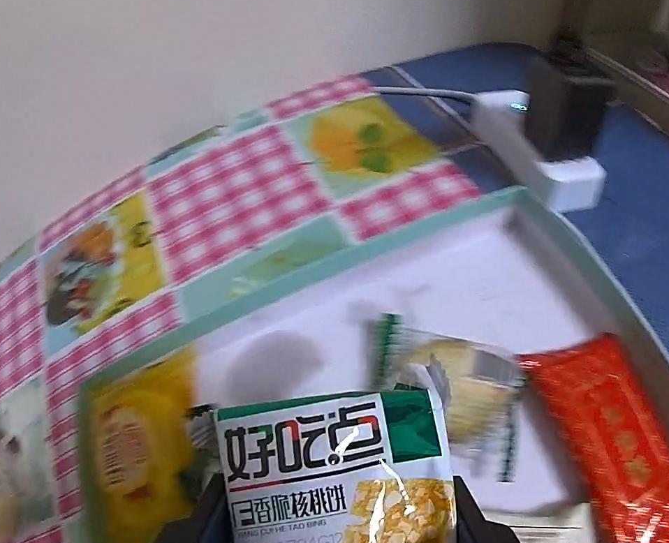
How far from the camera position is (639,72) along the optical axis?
0.428 metres

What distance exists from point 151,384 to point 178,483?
0.058 meters

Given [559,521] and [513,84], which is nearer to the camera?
[559,521]

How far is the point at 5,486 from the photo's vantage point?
0.188 m

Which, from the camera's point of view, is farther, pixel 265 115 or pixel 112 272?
pixel 265 115

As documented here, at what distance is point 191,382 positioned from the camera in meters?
0.215

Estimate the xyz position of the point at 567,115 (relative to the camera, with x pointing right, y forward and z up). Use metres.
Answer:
(0.135, 0.218, 0.100)

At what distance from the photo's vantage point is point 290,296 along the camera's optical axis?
23.8 cm

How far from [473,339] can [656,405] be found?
10.5 cm

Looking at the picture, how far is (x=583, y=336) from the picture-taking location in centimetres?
20.2

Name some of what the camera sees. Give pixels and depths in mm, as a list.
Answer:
- yellow packet [133,437]: 168 mm
- tray [640,325]: 173 mm
- walnut-biscuit packet [336,493]: 90 mm

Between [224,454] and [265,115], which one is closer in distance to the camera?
[224,454]

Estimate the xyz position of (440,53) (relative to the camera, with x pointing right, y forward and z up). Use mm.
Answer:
(115, 432, 252)

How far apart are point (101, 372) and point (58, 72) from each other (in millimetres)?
271

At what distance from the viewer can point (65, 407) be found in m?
0.245

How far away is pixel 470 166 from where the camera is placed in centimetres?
30.3

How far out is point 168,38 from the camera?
1.054 feet

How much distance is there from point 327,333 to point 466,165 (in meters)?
0.169
